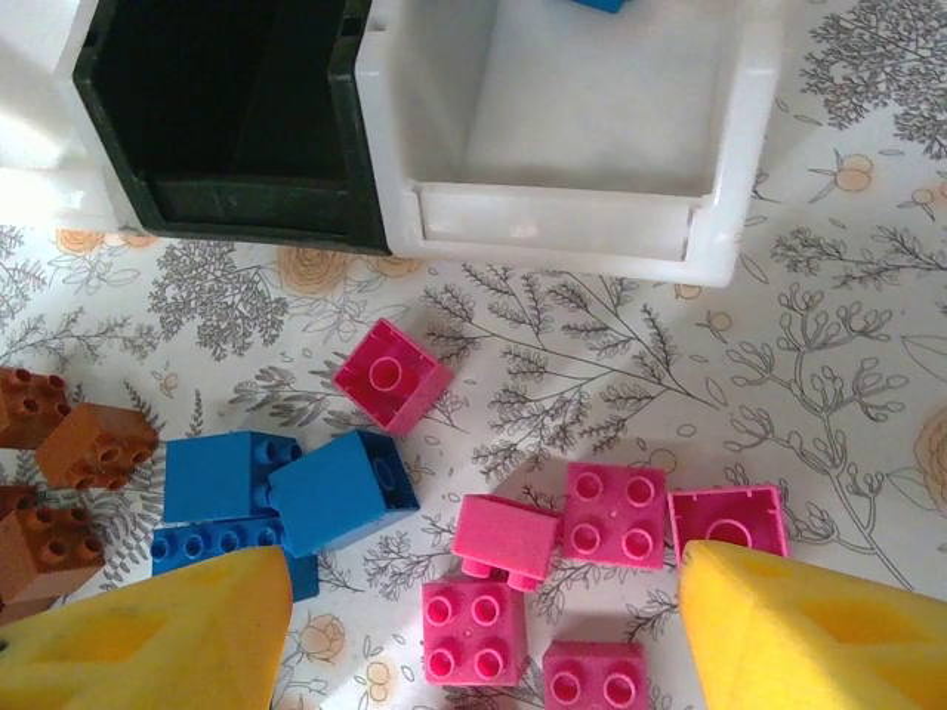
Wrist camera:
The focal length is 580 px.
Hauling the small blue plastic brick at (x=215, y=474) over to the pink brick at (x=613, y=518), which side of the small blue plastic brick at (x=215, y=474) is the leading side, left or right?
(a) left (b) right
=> (b) right
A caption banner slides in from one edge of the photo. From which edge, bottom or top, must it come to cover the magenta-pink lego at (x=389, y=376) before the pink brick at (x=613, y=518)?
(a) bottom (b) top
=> (b) top
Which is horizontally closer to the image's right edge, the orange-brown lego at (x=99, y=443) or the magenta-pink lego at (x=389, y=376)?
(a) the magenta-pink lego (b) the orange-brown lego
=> (a) the magenta-pink lego
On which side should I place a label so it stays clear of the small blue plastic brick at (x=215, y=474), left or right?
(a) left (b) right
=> (b) right
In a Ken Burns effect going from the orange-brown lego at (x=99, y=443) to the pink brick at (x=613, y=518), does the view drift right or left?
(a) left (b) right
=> (b) right
